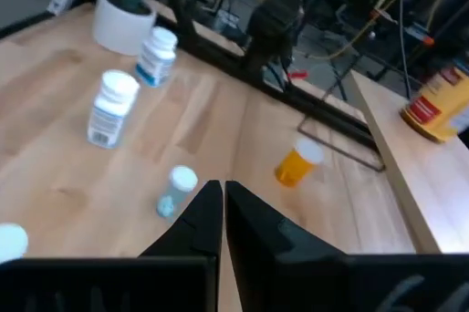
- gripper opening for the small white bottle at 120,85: 36 millimeters.
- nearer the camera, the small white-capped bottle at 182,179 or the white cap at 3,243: The white cap.
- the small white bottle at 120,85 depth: 320 millimeters.
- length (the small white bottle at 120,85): 94 millimeters.
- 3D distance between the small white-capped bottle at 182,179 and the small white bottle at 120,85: 122 millimeters.
